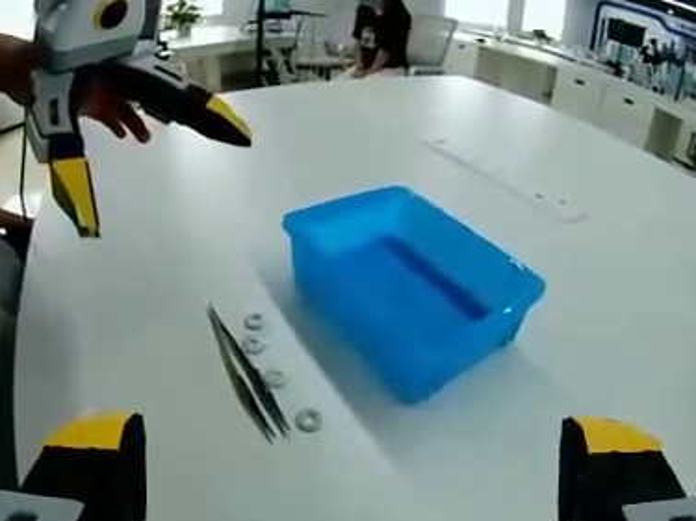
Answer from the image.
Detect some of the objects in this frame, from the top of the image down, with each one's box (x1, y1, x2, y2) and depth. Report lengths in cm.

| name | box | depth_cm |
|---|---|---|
| gray mesh chair | [406, 15, 458, 76] | 225.8 |
| black monitor | [607, 19, 646, 48] | 338.7 |
| blue plastic bin | [282, 187, 546, 404] | 30.6 |
| metal tweezers | [208, 306, 290, 443] | 23.0 |
| metal nut | [295, 410, 321, 434] | 21.3 |

